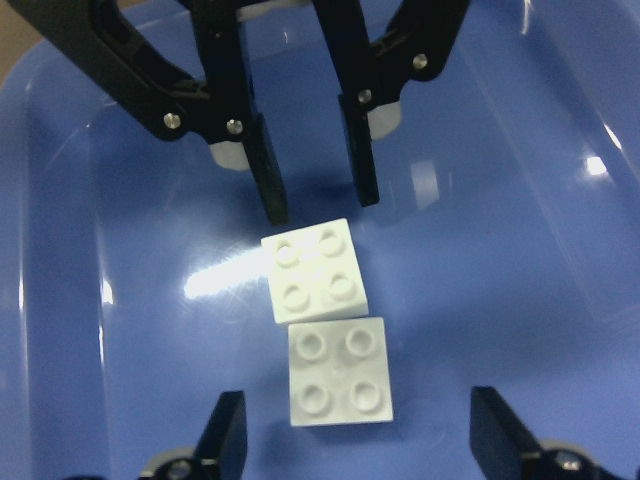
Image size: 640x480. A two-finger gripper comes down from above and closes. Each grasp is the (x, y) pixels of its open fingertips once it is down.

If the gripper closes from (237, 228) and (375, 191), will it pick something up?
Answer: No

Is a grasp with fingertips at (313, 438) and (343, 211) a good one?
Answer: No

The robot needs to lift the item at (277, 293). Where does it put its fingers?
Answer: [[255, 347], [409, 310]]

